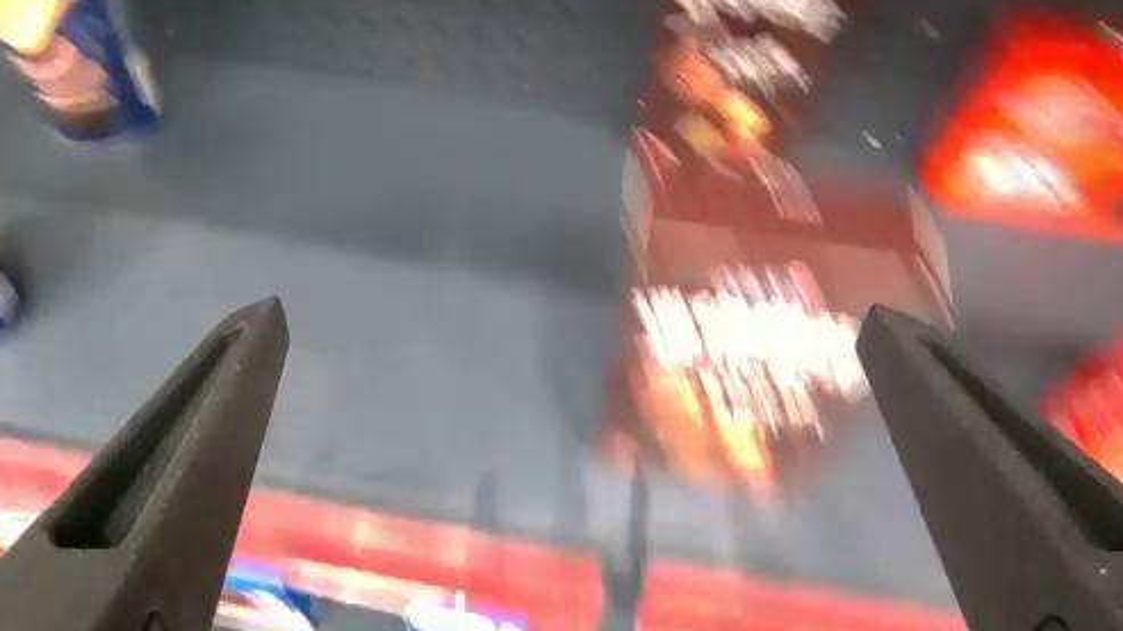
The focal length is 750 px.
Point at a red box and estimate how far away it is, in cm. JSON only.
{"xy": [1099, 144], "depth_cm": 37.4}
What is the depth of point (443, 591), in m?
0.307
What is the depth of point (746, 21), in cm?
35.3
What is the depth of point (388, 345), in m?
0.379
